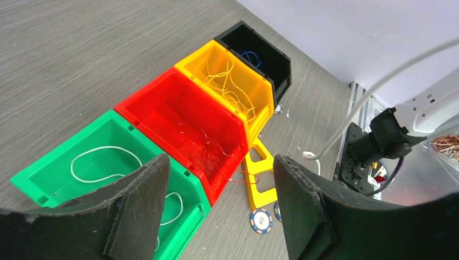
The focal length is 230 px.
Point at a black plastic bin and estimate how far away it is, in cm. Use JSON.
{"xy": [240, 39], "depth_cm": 53.5}
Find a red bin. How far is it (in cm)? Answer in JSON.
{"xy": [171, 110], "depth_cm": 41.3}
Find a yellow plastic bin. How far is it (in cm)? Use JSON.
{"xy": [217, 71], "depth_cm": 47.3}
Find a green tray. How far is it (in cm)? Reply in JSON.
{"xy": [45, 181], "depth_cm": 24.5}
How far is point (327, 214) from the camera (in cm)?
7.3
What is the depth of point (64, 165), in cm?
25.9
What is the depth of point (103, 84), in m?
0.389
